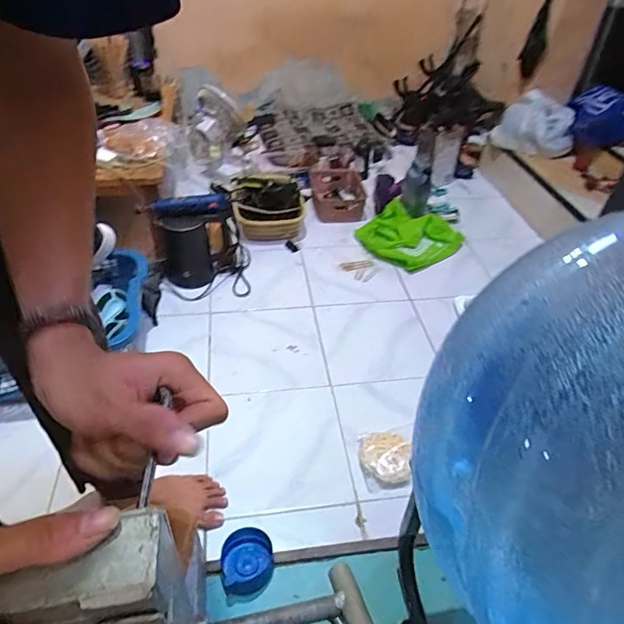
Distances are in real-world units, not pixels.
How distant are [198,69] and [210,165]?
0.560 meters

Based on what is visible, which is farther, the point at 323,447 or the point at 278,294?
the point at 278,294

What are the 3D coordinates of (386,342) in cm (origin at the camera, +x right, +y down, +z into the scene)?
(20.4, 8.3, 127.7)

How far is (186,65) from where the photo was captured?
2160mm

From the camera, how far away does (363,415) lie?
1.076 meters

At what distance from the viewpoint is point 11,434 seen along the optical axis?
104.4 cm

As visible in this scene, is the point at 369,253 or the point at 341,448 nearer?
the point at 341,448

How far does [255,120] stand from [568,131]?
4.482 feet

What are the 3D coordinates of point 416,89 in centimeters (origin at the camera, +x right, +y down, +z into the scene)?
(49.7, -106.0, 221.9)

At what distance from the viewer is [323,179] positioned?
1850 millimetres

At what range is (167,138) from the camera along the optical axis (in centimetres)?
141.8

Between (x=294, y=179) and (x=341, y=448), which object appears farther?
(x=294, y=179)

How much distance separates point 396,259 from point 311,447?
0.718 meters

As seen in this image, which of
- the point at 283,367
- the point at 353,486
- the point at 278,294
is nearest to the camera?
the point at 353,486

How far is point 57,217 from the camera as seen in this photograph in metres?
0.331

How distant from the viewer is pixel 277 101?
91.20 inches

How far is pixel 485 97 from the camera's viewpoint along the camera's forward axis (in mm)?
2117

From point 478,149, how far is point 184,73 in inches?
53.50

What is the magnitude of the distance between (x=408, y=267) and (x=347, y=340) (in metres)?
0.364

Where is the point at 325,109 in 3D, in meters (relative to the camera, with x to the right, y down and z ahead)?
(0.068, -1.000, 2.297)

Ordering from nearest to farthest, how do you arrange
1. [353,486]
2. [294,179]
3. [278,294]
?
[353,486], [278,294], [294,179]

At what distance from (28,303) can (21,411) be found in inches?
35.76

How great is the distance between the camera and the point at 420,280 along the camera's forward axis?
58.24 inches
